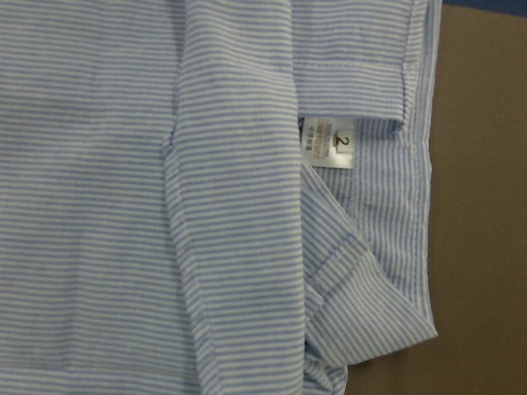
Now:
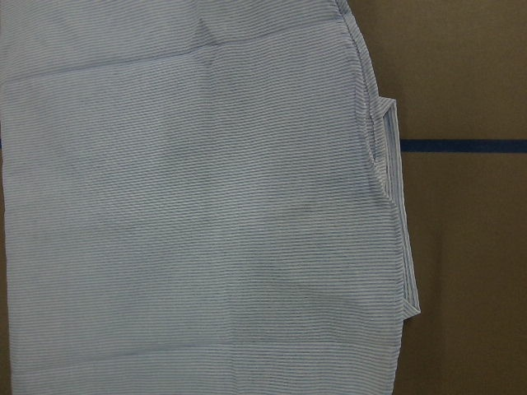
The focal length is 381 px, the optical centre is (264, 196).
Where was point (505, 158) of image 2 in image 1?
out of view
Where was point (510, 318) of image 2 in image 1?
out of view
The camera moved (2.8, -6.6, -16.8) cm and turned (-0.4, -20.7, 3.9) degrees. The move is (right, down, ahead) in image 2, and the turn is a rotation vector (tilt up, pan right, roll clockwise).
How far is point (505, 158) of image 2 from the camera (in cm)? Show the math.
In image 1: out of view, so can't triangulate
Depth by eye ≈ 28.0 cm
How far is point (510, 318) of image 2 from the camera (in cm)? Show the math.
In image 1: out of view, so can't triangulate
Depth by eye ≈ 27.6 cm
